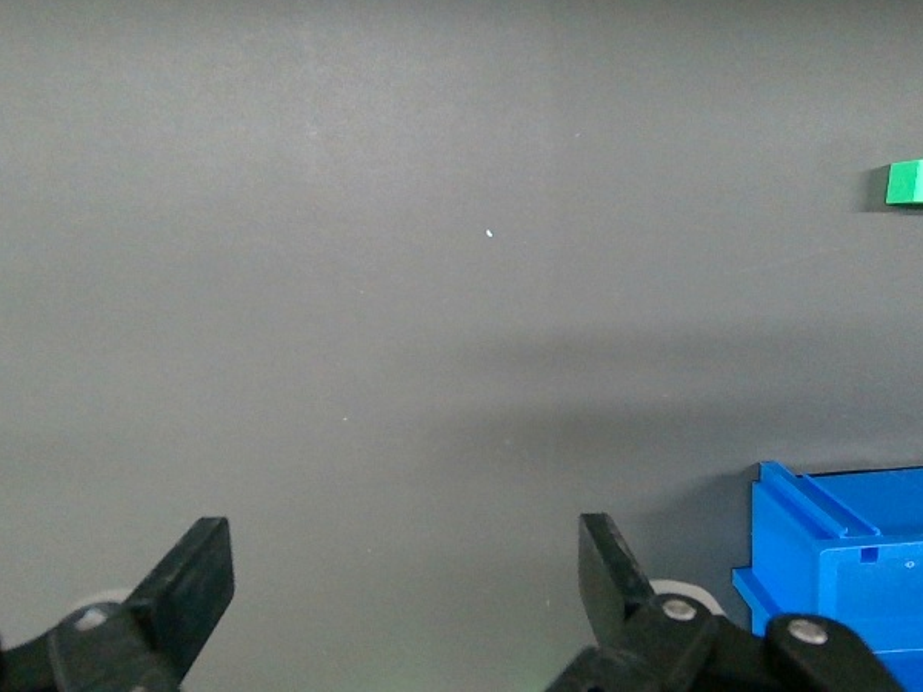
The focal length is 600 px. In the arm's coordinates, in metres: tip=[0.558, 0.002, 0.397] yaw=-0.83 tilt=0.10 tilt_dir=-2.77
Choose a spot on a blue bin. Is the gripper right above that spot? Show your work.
Blue bin: at (842, 542)
Spot straight below the gripper: (449, 318)
Error right in the picture ≈ 0.291 m
Error up in the picture ≈ -0.146 m
Picture right, in the arm's axes = (cos(yaw), sin(yaw)) = (cos(-0.83), sin(-0.83)) = (0.675, -0.738)
Picture up, in the arm's axes = (-sin(yaw), cos(yaw)) = (0.738, 0.675)
Move = error right × picture right + error up × picture up = 0.291 × (0.675, -0.738) + (-0.146) × (0.738, 0.675) = (0.089, -0.313) m
Target = tip + move = (0.558, 0.002) + (0.089, -0.313) = (0.647, -0.311) m
Length of the move = √(0.089² + (-0.313)²) = 0.325 m
Lined up (within 0.02 m)? 0.325 ≥ 0.02, so no
